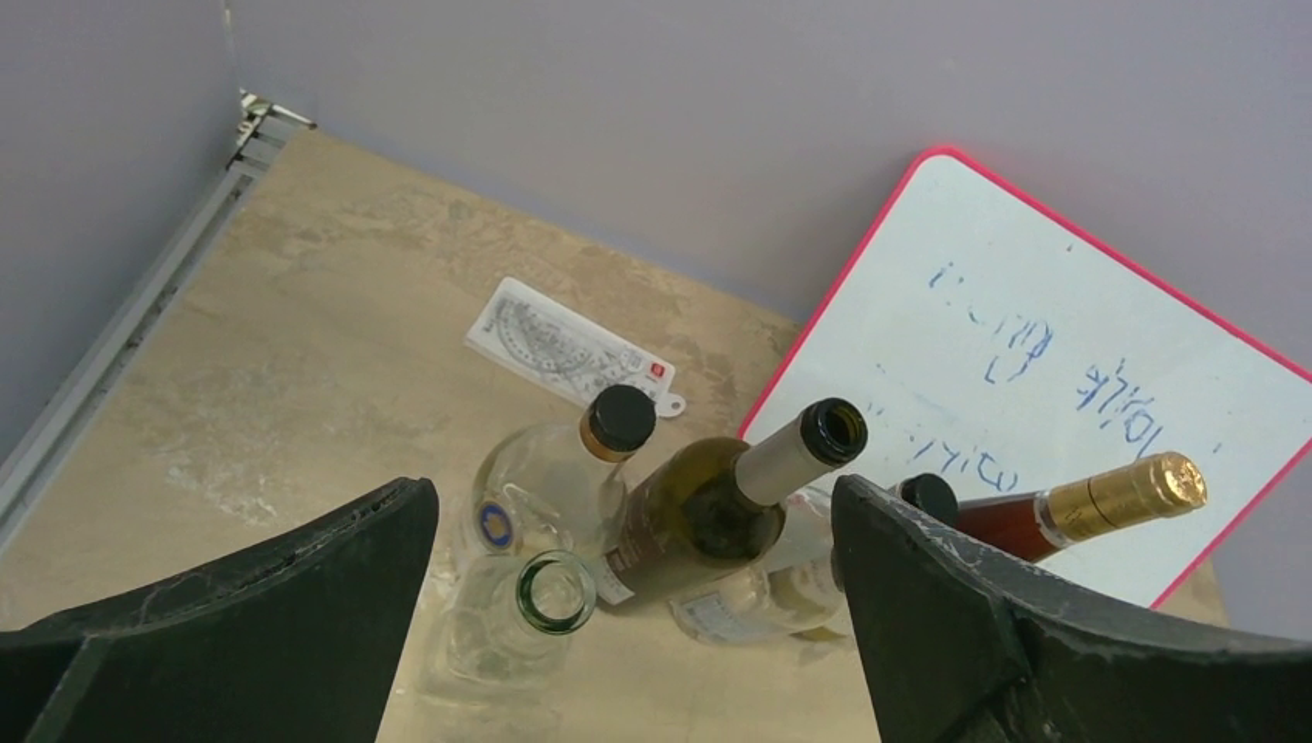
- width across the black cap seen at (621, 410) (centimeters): 2.8
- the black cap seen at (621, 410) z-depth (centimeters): 28.2
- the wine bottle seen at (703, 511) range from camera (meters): 0.343
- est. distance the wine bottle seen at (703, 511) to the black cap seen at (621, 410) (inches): 3.6
